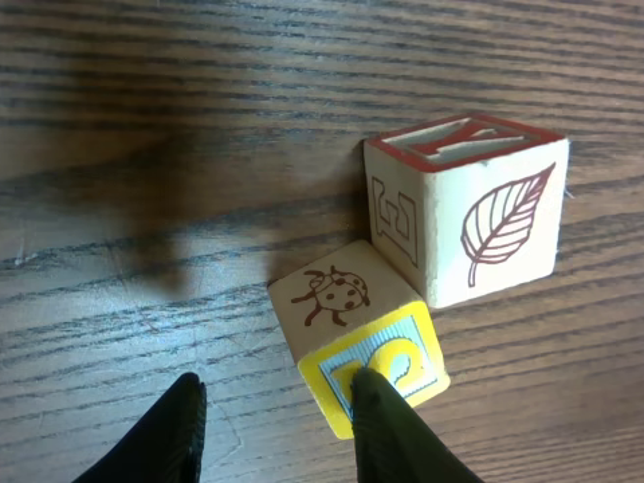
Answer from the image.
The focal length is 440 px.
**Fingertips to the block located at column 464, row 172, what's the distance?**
Something like 6.1 cm.

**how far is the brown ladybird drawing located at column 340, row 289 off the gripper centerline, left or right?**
Probably 1.6 cm right.

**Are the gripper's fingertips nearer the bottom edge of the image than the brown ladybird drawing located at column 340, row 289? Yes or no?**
Yes.

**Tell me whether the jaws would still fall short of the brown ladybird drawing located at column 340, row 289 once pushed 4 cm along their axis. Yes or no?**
No.

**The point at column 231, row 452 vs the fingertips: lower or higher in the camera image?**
In the camera image, the point at column 231, row 452 appears lower than the fingertips.

